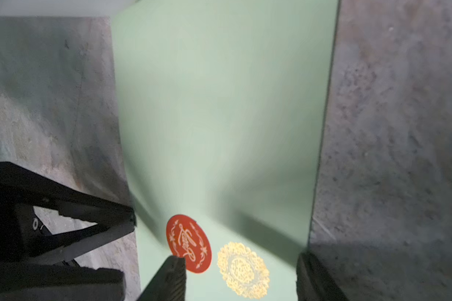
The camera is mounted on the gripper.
The lateral offset of the pale green envelope at (x=223, y=56) from the gripper fingertips is 5mm left.
Projected onto the approach axis, the distance from the fingertips to the pale green envelope at (x=223, y=56) comes to 29mm.
